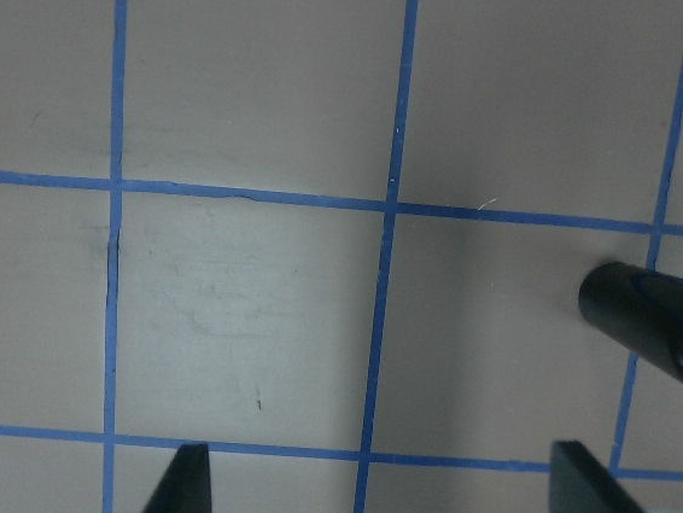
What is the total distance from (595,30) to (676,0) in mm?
72

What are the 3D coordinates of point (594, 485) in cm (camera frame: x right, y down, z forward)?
(5.5, 5.0, 12.2)

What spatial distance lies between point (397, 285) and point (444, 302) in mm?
46

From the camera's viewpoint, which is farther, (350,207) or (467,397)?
(467,397)

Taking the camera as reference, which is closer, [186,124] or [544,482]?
[186,124]

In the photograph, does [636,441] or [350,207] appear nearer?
[350,207]

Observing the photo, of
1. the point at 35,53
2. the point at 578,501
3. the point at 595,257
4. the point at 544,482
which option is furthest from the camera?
the point at 544,482

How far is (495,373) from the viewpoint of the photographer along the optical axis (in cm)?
52.1

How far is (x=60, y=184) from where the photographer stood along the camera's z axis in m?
0.479

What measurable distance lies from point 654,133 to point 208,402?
0.466m

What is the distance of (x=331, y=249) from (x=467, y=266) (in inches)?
4.86

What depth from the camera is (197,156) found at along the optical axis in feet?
1.573

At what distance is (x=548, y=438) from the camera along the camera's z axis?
533mm

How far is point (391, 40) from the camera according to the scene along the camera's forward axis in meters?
0.468

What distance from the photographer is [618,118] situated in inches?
19.11

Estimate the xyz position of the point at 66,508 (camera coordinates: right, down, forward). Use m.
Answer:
(-0.262, 0.241, 0.531)

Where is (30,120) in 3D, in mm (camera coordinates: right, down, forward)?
(-264, -116, 470)

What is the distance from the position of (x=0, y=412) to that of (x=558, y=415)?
1.706 feet

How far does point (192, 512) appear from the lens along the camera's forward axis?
0.129 m

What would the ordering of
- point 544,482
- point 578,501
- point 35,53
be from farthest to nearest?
point 544,482 → point 35,53 → point 578,501

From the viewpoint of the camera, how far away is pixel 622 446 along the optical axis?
0.537m

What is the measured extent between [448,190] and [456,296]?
0.096m

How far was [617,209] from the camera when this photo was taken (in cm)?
49.9
